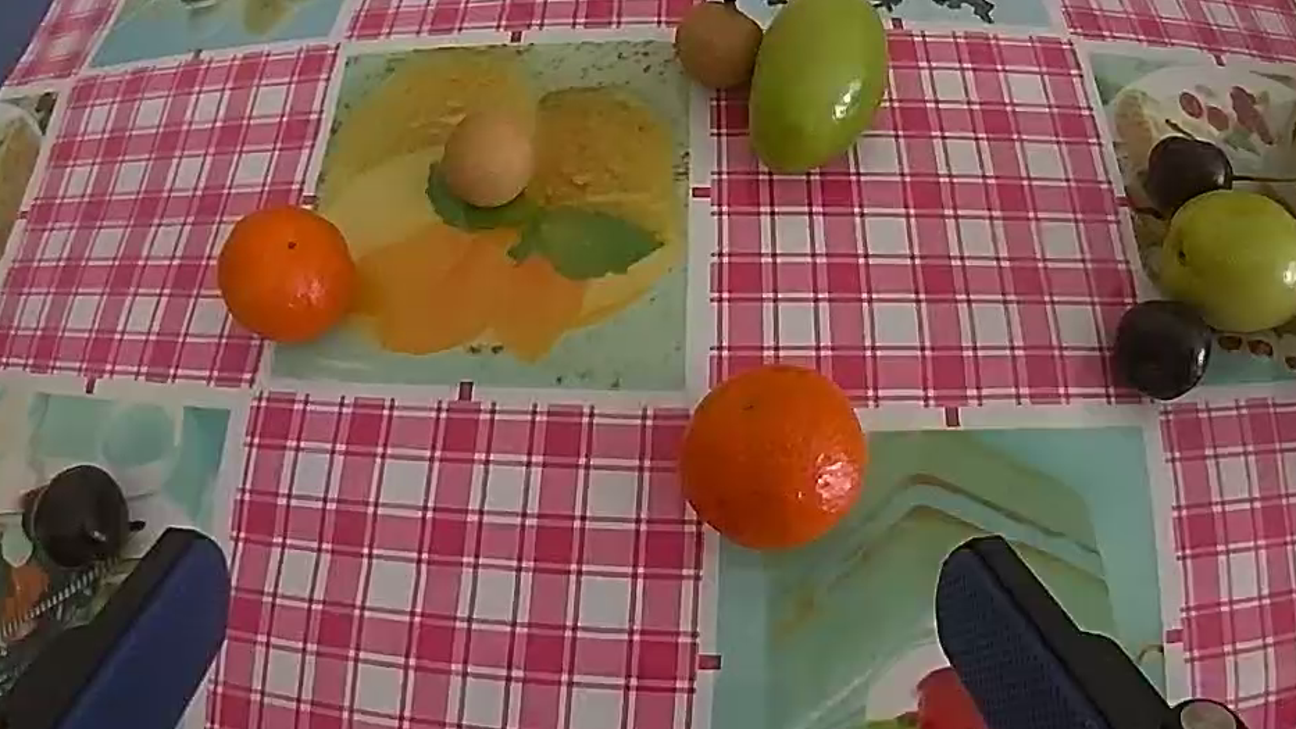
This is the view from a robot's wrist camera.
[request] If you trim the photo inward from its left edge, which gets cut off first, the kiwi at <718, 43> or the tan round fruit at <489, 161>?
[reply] the tan round fruit
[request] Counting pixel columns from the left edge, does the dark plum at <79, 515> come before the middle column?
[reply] yes
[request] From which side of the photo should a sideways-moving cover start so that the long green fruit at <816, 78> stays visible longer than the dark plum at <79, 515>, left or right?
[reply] left
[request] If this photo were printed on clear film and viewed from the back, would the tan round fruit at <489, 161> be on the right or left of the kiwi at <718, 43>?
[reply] right
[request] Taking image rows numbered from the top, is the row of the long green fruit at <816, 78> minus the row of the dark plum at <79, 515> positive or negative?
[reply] negative
